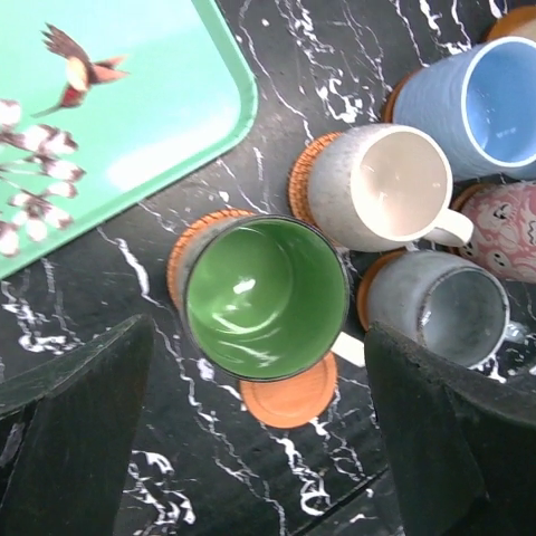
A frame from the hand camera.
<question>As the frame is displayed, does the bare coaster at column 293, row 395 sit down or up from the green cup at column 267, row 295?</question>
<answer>down</answer>
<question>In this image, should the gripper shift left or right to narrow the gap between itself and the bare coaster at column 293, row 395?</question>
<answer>right</answer>
